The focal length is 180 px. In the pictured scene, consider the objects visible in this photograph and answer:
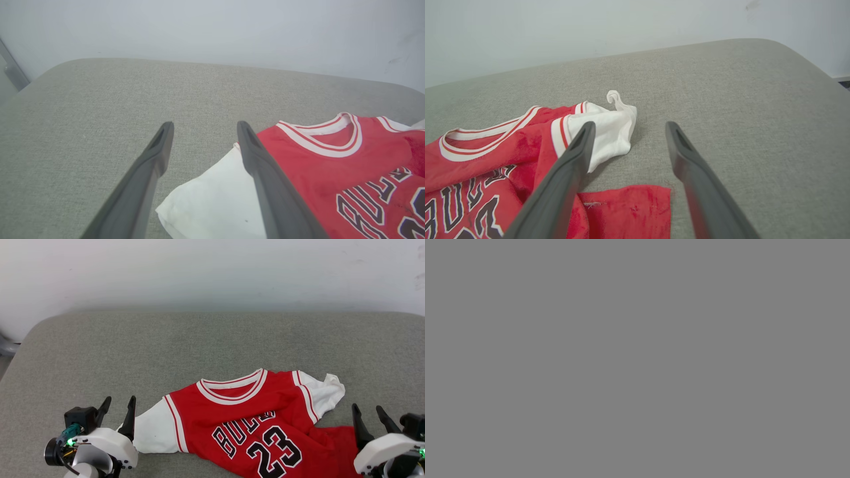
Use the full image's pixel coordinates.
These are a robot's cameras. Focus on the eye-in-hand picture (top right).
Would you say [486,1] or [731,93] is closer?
[731,93]

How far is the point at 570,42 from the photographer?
0.546 m

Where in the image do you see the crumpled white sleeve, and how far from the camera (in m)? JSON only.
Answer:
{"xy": [610, 133], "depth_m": 0.202}

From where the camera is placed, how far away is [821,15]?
51.9 cm

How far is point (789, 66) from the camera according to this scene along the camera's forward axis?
0.309m

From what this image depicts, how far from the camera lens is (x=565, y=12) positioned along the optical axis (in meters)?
0.487

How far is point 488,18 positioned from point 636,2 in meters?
0.440

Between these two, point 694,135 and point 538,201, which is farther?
point 694,135

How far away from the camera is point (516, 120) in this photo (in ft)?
0.890

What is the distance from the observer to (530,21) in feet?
1.624

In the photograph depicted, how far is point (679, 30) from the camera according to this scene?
538mm

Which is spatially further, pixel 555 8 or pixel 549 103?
pixel 555 8

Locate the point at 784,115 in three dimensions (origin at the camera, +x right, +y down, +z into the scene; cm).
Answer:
(19.0, -0.6, 23.3)

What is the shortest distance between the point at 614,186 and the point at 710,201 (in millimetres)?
139

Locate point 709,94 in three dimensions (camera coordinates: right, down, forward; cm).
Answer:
(10.8, -3.8, 27.0)

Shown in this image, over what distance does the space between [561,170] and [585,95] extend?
23.9 cm

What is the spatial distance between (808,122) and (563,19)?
593 millimetres

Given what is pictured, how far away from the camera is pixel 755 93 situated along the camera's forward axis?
0.865 ft
